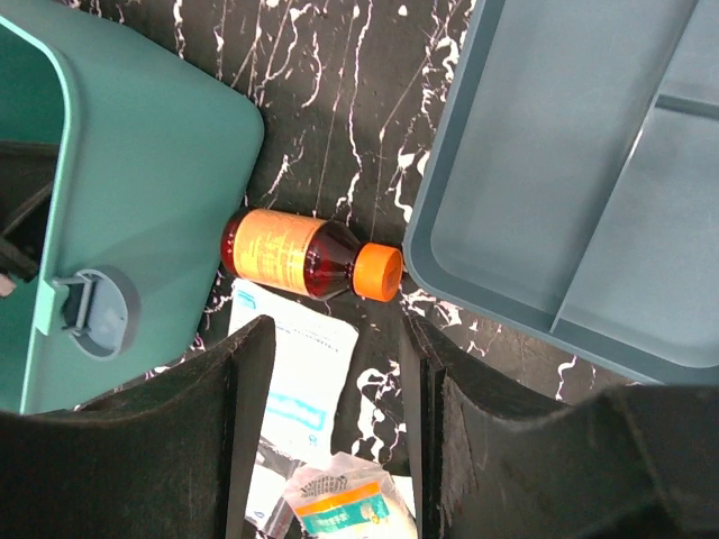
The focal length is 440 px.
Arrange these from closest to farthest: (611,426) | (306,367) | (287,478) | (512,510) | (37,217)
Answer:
(611,426), (512,510), (37,217), (306,367), (287,478)

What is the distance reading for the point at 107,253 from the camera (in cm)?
21.3

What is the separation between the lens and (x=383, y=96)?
0.235 metres

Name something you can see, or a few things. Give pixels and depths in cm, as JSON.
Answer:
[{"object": "darker divided tray", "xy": [584, 181], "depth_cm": 19.9}, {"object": "white packet", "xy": [294, 359], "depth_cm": 27.8}, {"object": "orange cap", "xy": [378, 272], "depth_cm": 21.9}]

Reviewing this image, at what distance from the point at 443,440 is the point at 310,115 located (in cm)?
21.9

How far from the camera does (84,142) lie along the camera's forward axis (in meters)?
0.178

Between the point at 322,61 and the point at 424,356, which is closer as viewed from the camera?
the point at 424,356

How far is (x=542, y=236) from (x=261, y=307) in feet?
0.557

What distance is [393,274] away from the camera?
231mm

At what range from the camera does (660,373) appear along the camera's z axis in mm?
185

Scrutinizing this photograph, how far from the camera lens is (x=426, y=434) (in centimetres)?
9.9

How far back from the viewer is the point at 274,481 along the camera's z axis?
1.072ft

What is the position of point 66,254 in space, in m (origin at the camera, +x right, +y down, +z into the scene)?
(-0.131, -0.009, 0.196)

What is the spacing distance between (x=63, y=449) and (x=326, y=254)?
186mm

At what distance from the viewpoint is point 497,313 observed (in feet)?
0.668

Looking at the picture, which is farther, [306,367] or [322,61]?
[306,367]

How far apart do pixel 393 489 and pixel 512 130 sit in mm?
215

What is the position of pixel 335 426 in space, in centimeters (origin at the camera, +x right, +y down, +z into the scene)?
(-1.7, 10.3, 29.7)
